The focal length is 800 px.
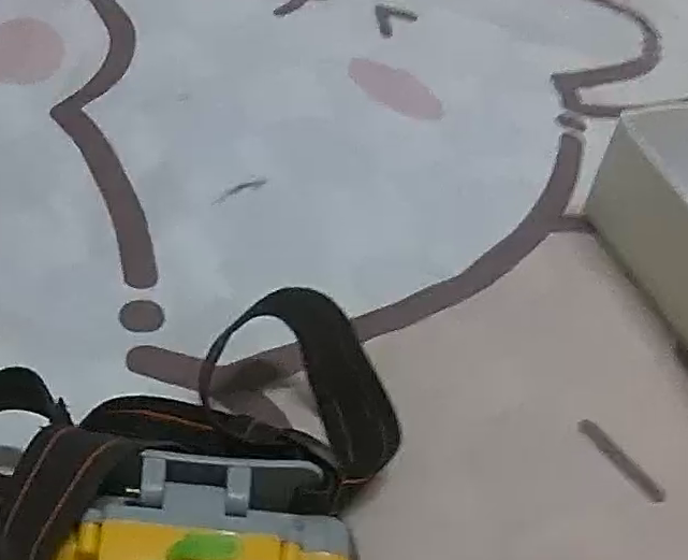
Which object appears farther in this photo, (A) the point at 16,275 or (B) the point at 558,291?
(B) the point at 558,291

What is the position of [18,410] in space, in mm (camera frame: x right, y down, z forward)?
(-82, 31, 189)

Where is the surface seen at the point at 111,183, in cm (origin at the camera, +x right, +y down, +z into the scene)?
(-8.6, -3.9, 29.7)

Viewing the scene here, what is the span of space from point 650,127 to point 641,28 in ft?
0.626

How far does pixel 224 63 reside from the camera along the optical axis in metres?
0.350

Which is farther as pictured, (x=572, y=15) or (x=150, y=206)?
(x=572, y=15)

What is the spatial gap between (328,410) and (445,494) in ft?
0.140

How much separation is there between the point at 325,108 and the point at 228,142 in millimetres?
50

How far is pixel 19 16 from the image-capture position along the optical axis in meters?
0.347

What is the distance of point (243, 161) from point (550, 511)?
0.172m

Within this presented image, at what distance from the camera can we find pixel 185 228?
0.937 feet

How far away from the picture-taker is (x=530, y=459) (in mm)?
241

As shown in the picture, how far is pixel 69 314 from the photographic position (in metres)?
0.255

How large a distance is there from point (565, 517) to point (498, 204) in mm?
137

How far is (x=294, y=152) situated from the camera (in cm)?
32.1

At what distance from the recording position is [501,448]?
242mm

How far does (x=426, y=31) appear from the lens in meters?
0.397

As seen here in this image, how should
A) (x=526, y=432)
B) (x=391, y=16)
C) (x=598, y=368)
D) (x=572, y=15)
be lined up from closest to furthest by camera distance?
1. (x=526, y=432)
2. (x=598, y=368)
3. (x=391, y=16)
4. (x=572, y=15)

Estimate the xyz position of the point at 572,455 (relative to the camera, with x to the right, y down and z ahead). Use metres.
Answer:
(0.074, 0.051, 0.245)

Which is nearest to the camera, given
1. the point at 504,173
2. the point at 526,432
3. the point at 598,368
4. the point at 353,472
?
the point at 353,472

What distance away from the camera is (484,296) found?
0.937 ft

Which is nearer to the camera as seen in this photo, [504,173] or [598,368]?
[598,368]

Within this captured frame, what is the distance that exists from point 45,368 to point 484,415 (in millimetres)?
139
